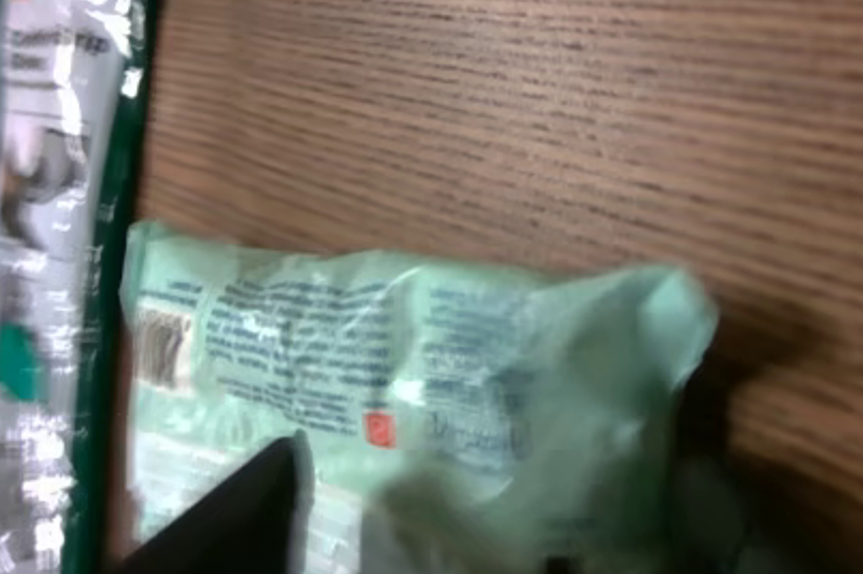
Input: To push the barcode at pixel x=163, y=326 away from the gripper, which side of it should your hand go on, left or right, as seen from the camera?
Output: right
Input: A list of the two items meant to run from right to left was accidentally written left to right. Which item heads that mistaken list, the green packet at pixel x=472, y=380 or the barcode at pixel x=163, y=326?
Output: the barcode
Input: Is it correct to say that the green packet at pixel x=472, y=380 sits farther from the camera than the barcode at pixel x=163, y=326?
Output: no
